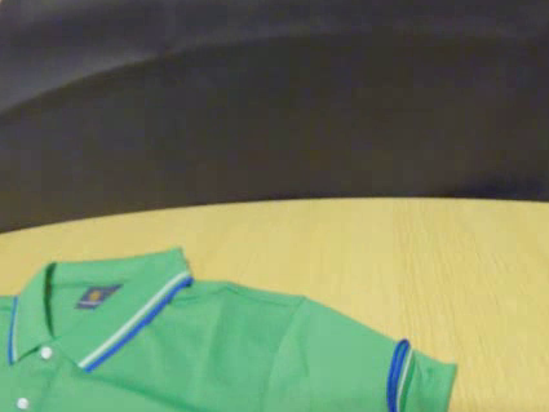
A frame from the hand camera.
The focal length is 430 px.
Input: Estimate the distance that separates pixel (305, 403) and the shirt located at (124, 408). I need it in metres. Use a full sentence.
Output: The distance of pixel (305, 403) from the shirt located at (124, 408) is about 0.102 m.
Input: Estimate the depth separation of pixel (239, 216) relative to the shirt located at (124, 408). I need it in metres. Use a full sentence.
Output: The distance from the camera to pixel (239, 216) exceeds that to the shirt located at (124, 408) by 0.223 m.
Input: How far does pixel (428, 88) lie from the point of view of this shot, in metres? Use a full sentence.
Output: Relative to the camera, pixel (428, 88) sits at a depth of 0.353 m.
